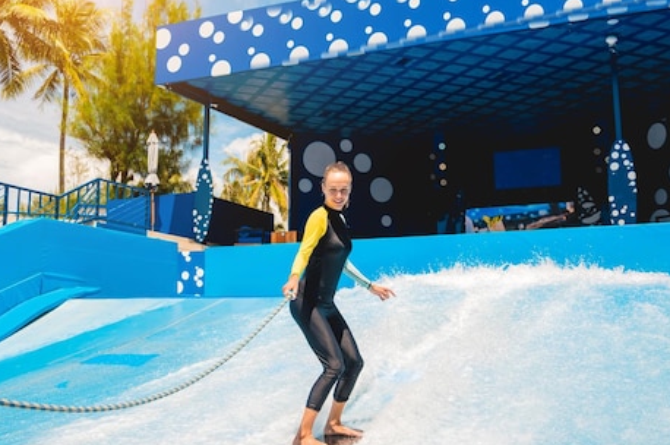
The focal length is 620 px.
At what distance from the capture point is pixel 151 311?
8.87 m

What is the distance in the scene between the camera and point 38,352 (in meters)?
7.06

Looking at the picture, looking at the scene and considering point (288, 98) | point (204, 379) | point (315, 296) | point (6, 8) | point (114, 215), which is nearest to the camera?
point (315, 296)

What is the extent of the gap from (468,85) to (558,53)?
2.01 metres

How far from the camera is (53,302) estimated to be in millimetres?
7802

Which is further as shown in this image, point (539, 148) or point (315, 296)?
point (539, 148)

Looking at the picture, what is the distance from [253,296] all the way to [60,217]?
5858 mm

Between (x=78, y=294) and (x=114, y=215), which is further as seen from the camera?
(x=114, y=215)

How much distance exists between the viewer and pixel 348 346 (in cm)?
380

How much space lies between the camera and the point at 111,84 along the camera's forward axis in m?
27.2

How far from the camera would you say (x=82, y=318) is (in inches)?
333

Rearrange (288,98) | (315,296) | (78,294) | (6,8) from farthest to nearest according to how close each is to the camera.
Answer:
(6,8)
(288,98)
(78,294)
(315,296)

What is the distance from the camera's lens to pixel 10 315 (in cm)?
708

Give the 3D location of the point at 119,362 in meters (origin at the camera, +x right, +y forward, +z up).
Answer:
(-2.28, 6.47, -1.48)

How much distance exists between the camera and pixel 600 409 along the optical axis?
13.6 ft

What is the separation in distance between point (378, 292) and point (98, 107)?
2621 centimetres

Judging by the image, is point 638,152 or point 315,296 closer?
point 315,296

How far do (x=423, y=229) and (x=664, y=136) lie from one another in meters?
5.99

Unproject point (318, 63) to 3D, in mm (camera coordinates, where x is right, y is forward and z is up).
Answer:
(-295, 10665, 2722)

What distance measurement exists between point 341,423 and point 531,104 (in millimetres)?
11235

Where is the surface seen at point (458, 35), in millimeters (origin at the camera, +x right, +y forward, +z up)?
(1868, 9572, 2834)

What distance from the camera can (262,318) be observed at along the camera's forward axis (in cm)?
776

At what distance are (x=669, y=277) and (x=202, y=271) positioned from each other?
678 cm
